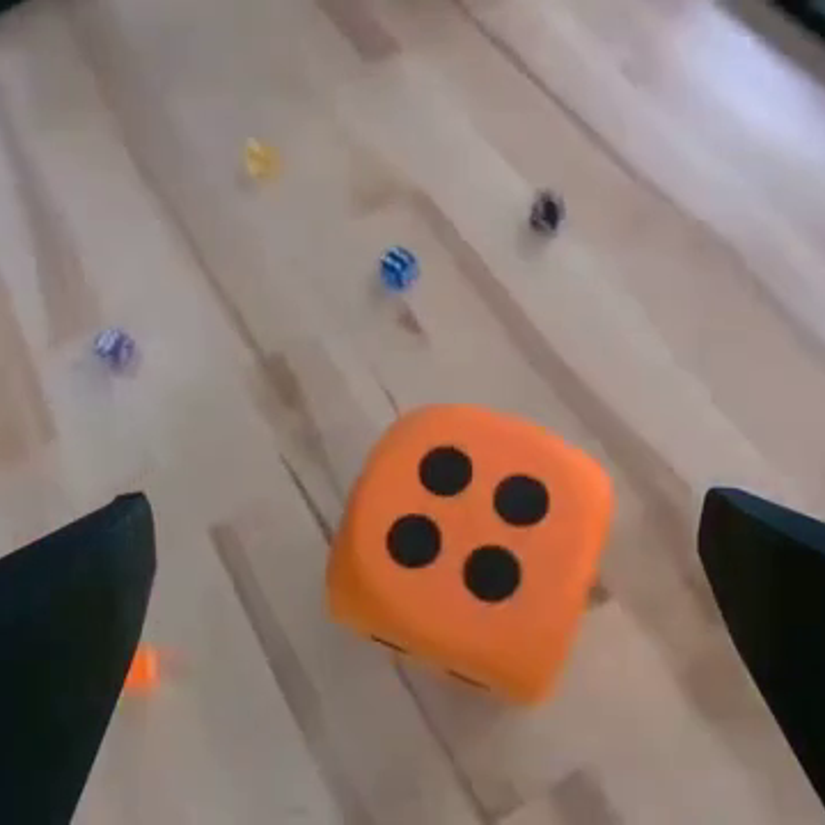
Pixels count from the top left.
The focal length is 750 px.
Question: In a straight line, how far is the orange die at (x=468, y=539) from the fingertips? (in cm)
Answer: 12.2 cm

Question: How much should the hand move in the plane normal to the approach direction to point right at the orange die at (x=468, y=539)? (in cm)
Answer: 1.7 cm to the right, 6.2 cm down

